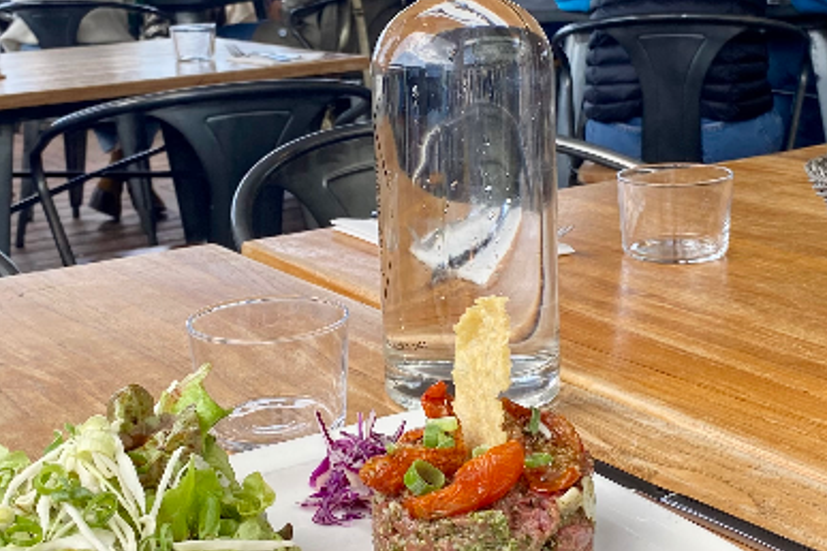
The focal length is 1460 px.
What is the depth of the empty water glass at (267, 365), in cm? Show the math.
Endpoints: (190, 356), (348, 356)
Physical size ≈ 10.8 cm
Apparent size = 348 - 190 = 158 px
Distance = focal length · physical size / apparent size = 1460 · 10.8 / 158 = 99.8 cm
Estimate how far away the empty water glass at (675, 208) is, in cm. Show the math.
Endpoints: (619, 213), (730, 213)
Physical size ≈ 11.1 cm
Apparent size = 730 - 619 = 111 px
Distance = focal length · physical size / apparent size = 1460 · 11.1 / 111 = 146.0 cm
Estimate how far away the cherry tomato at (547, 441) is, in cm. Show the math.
Endpoints: (504, 399), (590, 472)
Physical size ≈ 5.6 cm
Apparent size = √((590 - 504)² + (472 - 399)²) = 113 px
Distance = focal length · physical size / apparent size = 1460 · 5.6 / 113 = 72.4 cm
